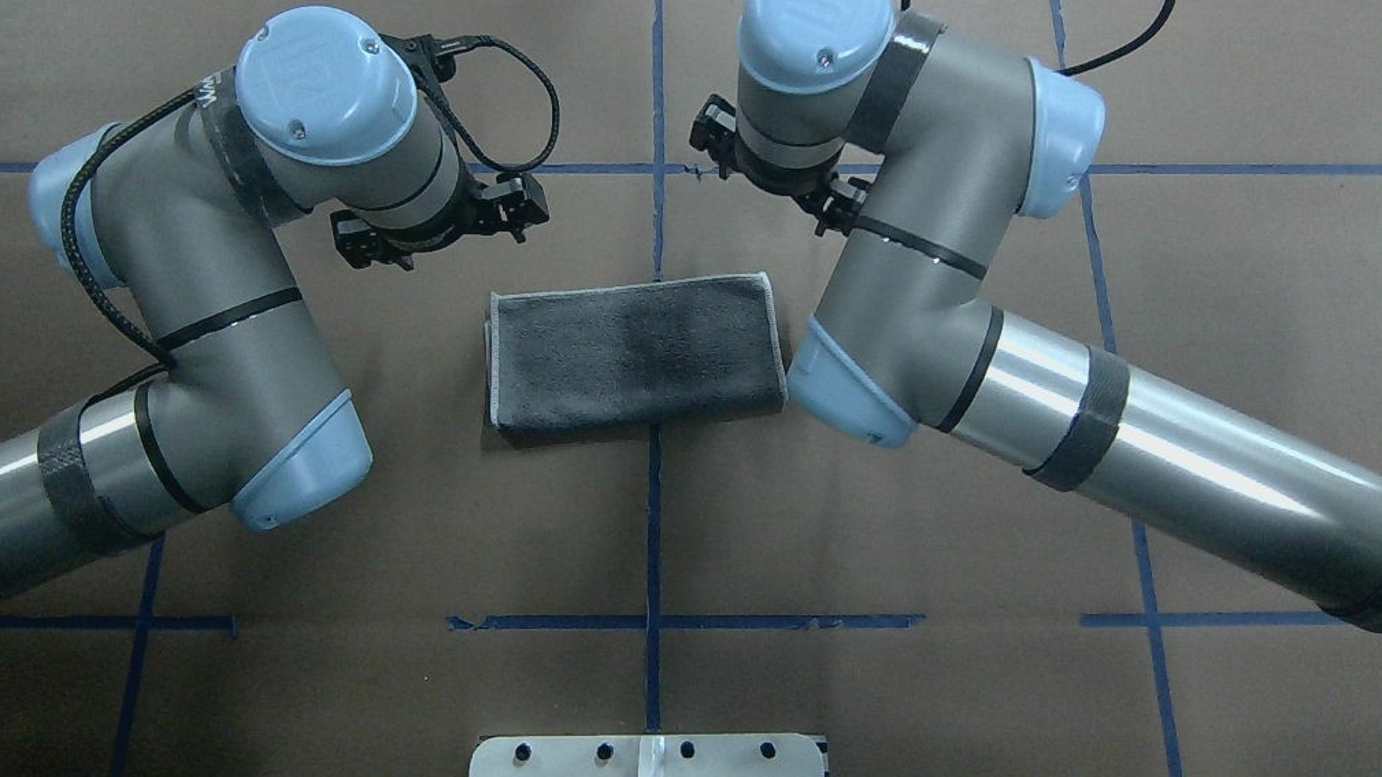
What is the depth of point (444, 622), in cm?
75.7
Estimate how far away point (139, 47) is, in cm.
93.9
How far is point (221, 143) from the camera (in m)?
0.471
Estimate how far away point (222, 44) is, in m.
0.937
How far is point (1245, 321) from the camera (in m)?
0.852
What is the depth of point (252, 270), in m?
0.487
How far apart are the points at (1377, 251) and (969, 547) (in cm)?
47.4
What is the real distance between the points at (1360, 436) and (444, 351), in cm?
78.8
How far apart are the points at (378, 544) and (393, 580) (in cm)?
3.1
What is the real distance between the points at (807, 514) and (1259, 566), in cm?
36.1
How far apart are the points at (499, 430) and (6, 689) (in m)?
0.415
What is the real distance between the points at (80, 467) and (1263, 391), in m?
0.872
